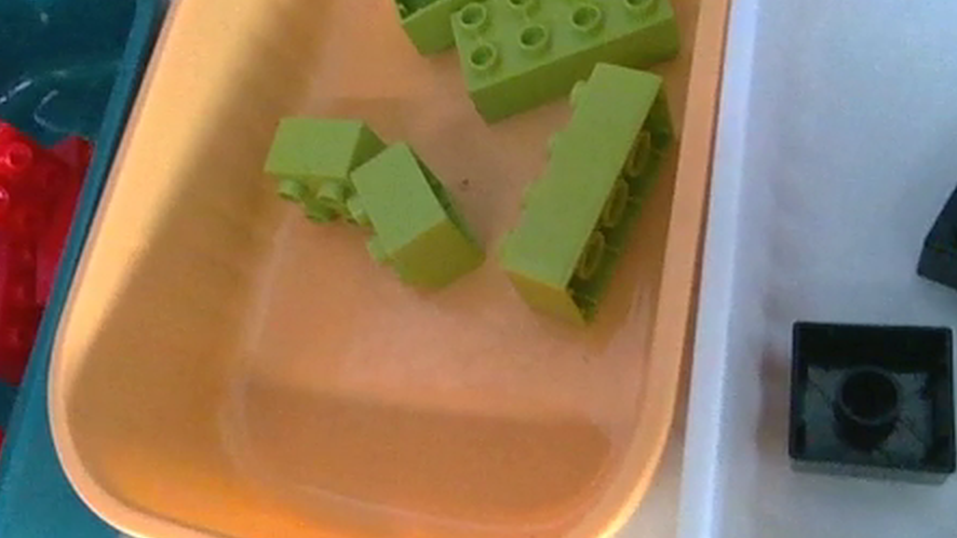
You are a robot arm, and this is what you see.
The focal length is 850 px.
The way the green lego seen at x=569, y=238 must go, vertically in the frame, to land at the lime-green studded lego seen at x=530, y=42 is up.
For the green lego seen at x=569, y=238 to get to the orange tray seen at x=284, y=415, it must be dragged across the image to the left.
Moving the lime-green studded lego seen at x=530, y=42 over to the orange tray seen at x=284, y=415 requires a horizontal shift in the frame to the left.
Vertical direction of the orange tray seen at x=284, y=415 from the lime-green studded lego seen at x=530, y=42 in the frame: down
